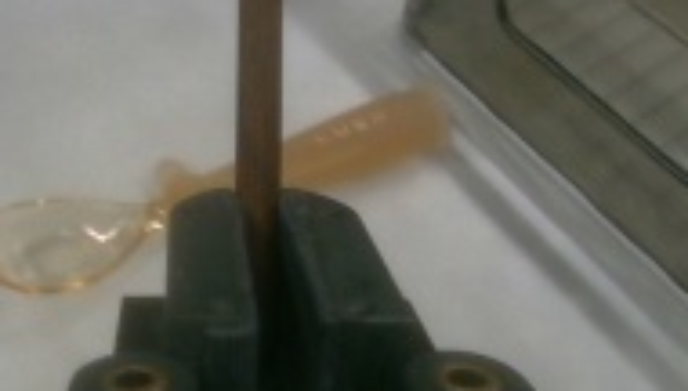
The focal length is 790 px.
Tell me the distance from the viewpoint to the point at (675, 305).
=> 8.4 inches.
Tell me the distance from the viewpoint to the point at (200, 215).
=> 3.5 inches.
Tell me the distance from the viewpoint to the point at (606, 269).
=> 8.6 inches.
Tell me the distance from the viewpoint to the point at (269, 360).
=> 3.5 inches.
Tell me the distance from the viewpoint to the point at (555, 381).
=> 7.8 inches.
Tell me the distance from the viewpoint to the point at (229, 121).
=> 9.0 inches.
